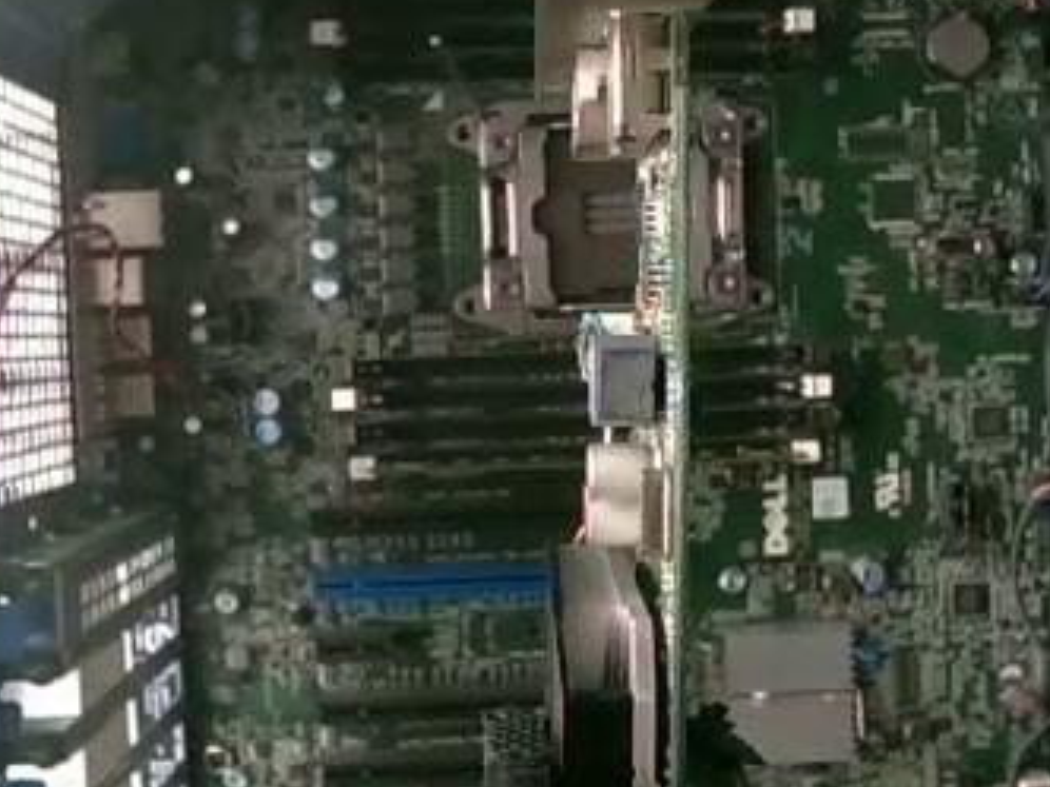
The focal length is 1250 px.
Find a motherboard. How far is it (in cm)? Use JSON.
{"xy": [393, 295], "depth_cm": 39.7}
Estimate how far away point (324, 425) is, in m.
0.403
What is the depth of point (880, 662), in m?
0.408
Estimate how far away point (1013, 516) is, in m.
0.409
